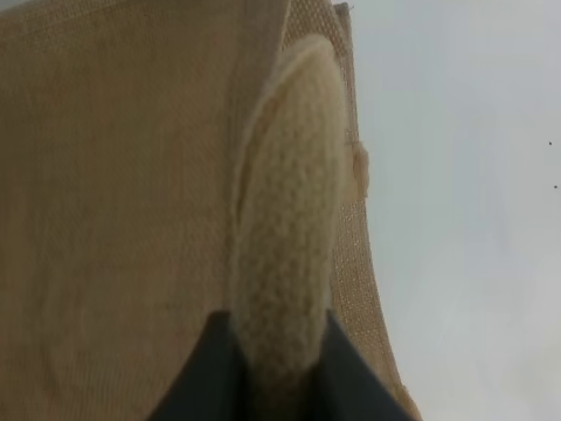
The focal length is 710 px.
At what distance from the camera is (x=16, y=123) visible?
1.013ft

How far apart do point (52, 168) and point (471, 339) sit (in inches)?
7.77

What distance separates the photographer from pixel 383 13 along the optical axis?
34.2 centimetres

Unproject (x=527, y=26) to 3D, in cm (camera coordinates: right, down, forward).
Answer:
(11.6, -8.7, 34.5)

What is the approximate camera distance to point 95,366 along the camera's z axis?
29.6 cm

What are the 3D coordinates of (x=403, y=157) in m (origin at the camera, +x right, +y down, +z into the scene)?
(0.057, -0.025, 0.335)

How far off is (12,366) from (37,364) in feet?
0.043

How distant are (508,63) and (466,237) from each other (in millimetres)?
85

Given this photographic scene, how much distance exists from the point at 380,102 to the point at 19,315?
187 millimetres

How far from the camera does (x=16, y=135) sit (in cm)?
30.9

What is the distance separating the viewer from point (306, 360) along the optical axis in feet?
0.299

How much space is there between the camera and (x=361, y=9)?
1.121 ft

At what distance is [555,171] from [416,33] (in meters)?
0.090

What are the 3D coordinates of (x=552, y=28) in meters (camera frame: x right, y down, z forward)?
(0.127, -0.086, 0.345)

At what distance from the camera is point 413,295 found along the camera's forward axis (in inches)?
12.86

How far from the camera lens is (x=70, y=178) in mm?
303

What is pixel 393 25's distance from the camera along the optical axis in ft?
1.121

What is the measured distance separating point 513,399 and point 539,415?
0.51 inches
